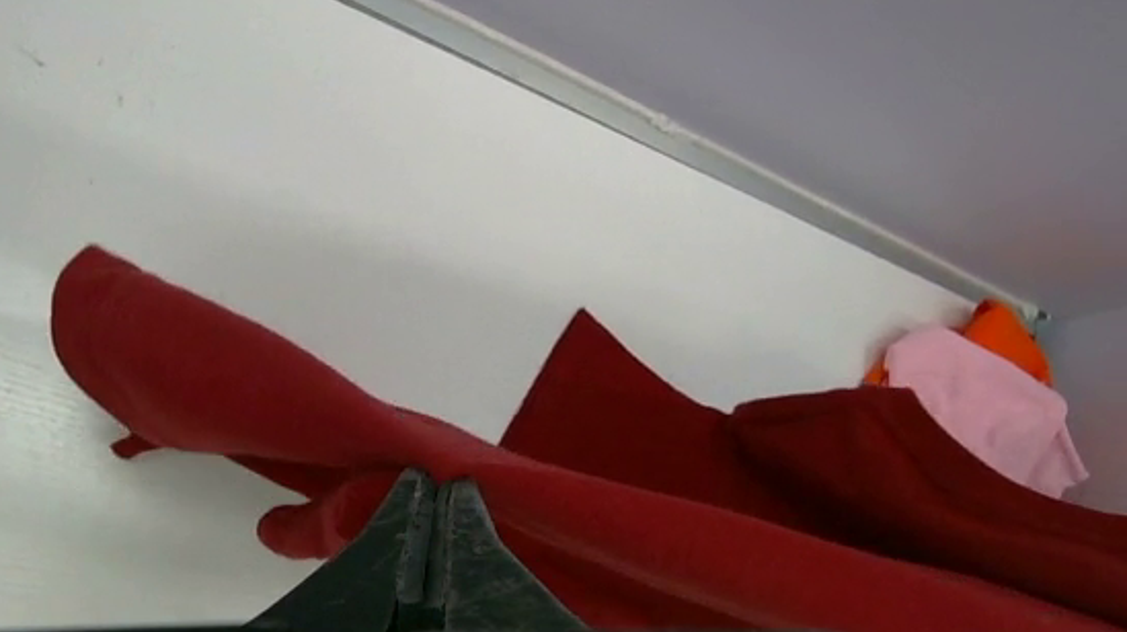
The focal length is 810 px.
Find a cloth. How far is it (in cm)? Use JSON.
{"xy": [984, 401], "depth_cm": 76.3}
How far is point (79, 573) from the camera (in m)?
0.485
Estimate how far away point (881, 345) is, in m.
0.793
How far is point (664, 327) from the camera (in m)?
0.686
